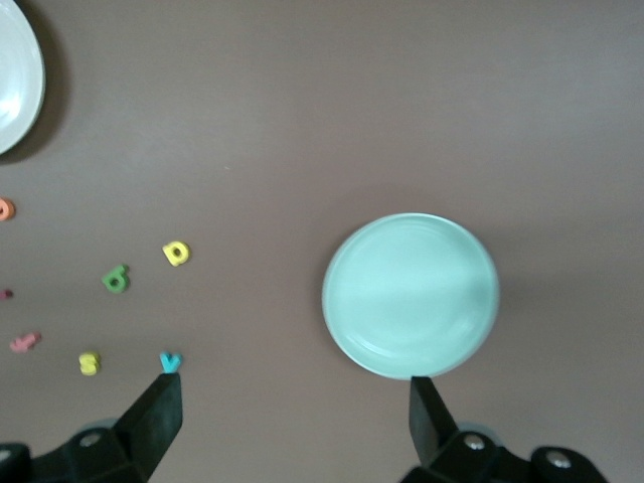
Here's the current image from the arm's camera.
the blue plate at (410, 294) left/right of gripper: right
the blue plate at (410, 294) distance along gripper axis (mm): 301
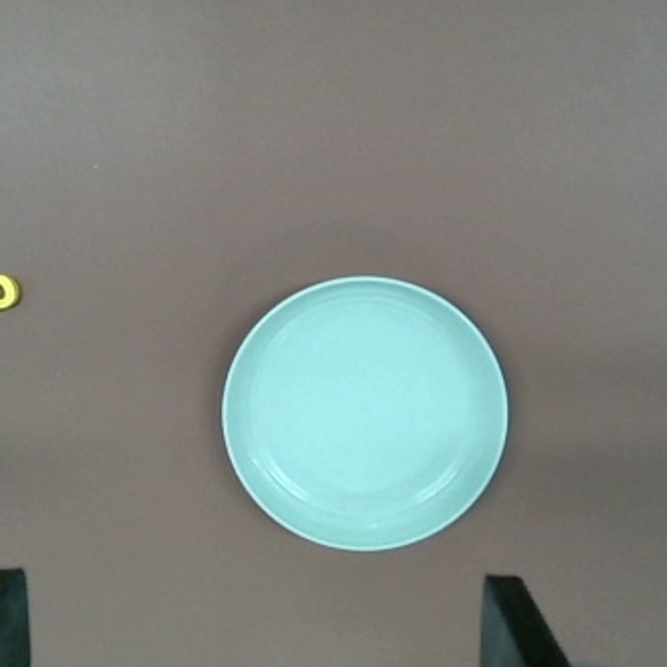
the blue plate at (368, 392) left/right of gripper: right
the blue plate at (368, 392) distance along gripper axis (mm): 392
